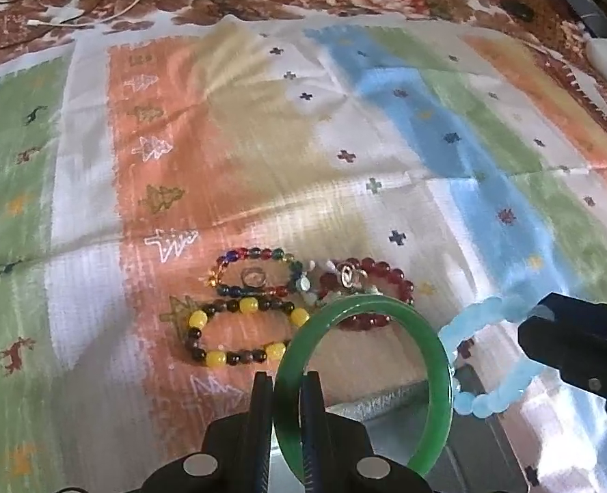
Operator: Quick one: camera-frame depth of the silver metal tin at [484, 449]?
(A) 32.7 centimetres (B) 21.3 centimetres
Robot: (B) 21.3 centimetres
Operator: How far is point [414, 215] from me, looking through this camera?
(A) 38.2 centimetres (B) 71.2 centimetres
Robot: (A) 38.2 centimetres
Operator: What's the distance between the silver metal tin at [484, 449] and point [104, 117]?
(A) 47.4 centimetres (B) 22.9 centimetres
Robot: (A) 47.4 centimetres
